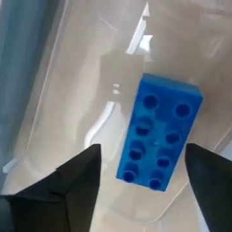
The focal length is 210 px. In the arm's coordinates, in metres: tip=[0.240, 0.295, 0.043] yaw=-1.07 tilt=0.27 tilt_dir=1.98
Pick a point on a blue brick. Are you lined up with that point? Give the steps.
Blue brick: at (158, 131)
Where the gripper would land: (144, 151)
Offset right in the image ≈ 0.008 m
Offset up in the image ≈ 0.012 m
Image right, in the arm's axes = (cos(yaw), sin(yaw)) = (cos(-1.07), sin(-1.07)) = (0.480, -0.877)
Image up, in the arm's axes = (-sin(yaw), cos(yaw)) = (0.877, 0.480)
Move = offset right · image right + offset up · image up = 0.008 · (0.480, -0.877) + 0.012 · (0.877, 0.480) = (0.014, -0.001) m
Target = tip + move = (0.240, 0.295) + (0.014, -0.001) = (0.254, 0.294) m
Length of the move = √(0.014² + (-0.001)²) = 0.014 m
Lined up (within 0.02 m)? 0.014 < 0.02, so yes
